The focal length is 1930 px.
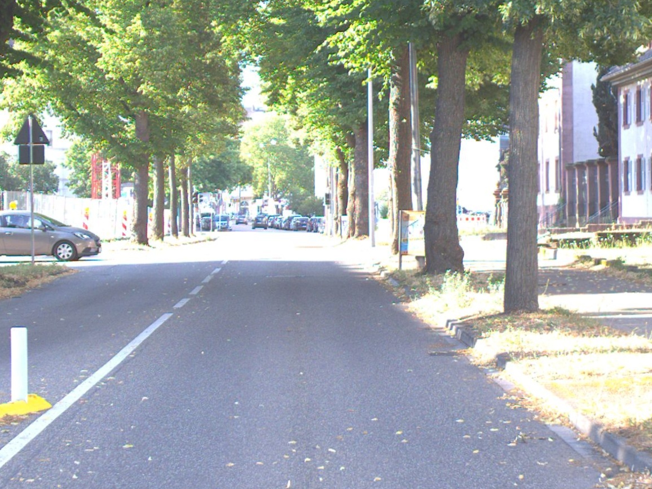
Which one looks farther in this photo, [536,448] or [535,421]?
[535,421]

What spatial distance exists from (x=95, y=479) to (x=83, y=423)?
2.80 meters

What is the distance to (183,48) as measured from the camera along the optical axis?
66.8m

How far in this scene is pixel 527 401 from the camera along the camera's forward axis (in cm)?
1528

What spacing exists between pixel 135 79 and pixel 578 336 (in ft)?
162

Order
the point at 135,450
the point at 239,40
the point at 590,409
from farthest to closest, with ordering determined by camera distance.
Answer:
the point at 239,40, the point at 590,409, the point at 135,450

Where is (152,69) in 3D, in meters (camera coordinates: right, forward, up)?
(-5.99, 66.45, 5.98)

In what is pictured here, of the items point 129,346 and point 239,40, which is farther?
point 239,40

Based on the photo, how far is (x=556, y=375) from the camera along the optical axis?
15928 millimetres

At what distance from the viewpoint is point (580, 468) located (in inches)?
447

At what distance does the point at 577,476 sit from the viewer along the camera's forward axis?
11.1 metres

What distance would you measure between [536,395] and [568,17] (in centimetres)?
693

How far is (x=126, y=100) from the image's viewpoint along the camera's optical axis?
7250 cm

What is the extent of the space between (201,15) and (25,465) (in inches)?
2436

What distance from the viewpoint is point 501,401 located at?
15.3 metres

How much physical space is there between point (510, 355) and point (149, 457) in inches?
288

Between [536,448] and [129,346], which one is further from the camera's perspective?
[129,346]

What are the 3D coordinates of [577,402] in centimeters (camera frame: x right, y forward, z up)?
(185, 1422, -115)

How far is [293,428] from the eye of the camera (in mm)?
13221

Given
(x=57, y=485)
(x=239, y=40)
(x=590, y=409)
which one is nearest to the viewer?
(x=57, y=485)

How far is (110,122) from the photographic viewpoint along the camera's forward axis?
72955 millimetres

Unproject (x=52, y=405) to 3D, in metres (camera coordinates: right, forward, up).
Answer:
(-1.93, 13.71, -1.13)

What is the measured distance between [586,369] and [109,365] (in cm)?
478
